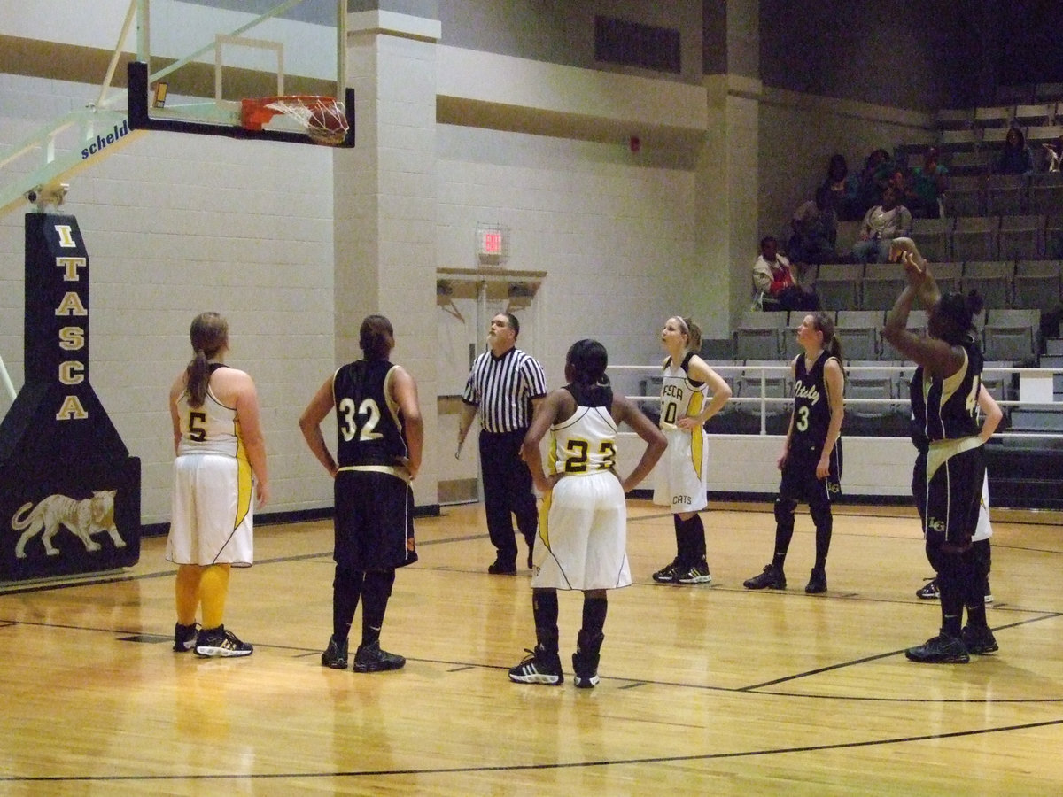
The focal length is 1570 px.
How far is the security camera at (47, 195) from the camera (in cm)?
1043.8
